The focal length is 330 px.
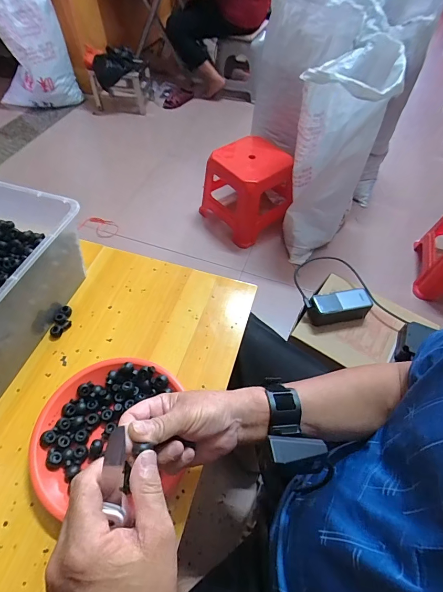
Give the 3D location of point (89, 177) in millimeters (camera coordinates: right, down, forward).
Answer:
(-572, -513, 1445)

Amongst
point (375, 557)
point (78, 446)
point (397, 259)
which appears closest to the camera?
point (375, 557)

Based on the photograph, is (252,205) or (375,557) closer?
(375,557)

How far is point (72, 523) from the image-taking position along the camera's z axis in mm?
234

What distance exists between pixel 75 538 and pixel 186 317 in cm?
34.7

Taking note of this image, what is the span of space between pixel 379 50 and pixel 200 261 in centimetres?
84.5

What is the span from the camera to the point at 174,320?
54.3cm

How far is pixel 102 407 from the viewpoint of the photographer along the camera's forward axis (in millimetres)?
449

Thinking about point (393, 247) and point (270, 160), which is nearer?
point (270, 160)

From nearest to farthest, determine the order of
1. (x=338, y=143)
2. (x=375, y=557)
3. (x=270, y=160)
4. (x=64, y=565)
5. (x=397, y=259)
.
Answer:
(x=64, y=565) → (x=375, y=557) → (x=338, y=143) → (x=270, y=160) → (x=397, y=259)

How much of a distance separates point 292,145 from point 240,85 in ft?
2.55

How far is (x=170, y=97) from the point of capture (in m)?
1.70

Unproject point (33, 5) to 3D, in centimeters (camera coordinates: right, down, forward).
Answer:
(-75.8, -117.2, 134.7)

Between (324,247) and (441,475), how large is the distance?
109.5 centimetres

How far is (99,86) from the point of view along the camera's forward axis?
5.222 ft

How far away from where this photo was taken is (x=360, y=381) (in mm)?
398

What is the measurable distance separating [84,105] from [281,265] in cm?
134.9

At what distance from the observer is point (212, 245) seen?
49.45 inches

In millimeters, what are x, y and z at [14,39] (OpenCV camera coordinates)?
(-855, -1059, 1376)

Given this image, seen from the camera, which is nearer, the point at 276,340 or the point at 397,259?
the point at 276,340

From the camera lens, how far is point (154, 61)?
1.91m

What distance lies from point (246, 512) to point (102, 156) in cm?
144.8

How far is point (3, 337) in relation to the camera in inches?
17.61
